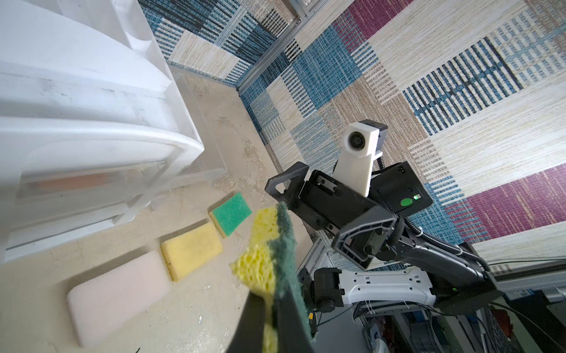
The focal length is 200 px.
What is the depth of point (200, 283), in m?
0.391
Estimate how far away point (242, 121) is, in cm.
79.1
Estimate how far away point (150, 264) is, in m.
0.332
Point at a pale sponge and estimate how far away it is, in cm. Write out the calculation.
Pixel: (110, 298)
Opposite edges: (107, 272), (129, 319)
Apparent size = sqrt((129 - 107)**2 + (319 - 272)**2) = 52 px
True size ~ 7.1 cm
Depth = focal length * true size / apparent size = 200 * 7.1 / 52 = 27.3 cm
